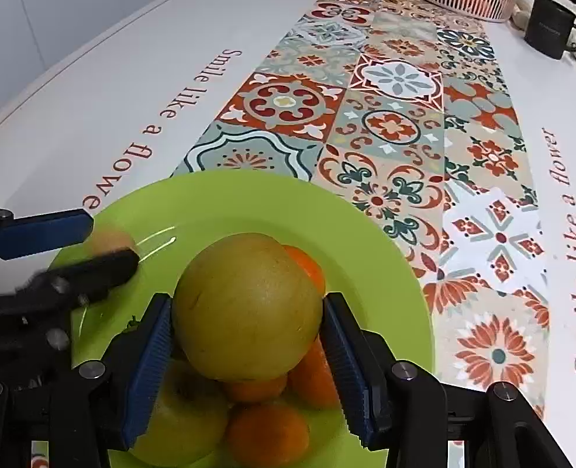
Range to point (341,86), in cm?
33.7 cm
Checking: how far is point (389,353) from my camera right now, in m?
0.086 m
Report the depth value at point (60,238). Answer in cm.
15.3 cm
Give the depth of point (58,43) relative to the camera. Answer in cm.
79.6 cm
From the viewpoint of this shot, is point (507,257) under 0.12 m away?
No
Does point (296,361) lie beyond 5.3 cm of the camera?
Yes
